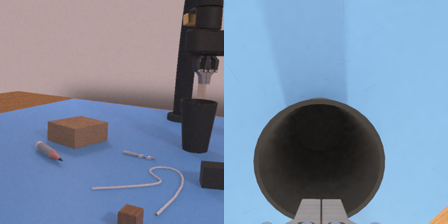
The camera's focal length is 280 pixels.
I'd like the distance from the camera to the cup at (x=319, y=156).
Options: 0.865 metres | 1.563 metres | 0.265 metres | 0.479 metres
0.265 metres
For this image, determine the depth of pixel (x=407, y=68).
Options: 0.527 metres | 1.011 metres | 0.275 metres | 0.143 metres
0.275 metres
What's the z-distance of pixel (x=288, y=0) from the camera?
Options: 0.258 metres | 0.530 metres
0.258 metres
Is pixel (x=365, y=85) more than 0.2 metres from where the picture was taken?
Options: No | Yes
Yes
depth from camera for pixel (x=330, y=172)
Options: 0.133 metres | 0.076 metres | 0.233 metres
0.233 metres
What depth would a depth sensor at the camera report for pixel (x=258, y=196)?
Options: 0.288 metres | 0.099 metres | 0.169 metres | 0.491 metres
0.288 metres
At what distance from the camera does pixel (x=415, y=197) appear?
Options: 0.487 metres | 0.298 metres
0.298 metres
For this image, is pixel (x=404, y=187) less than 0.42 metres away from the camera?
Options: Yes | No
Yes
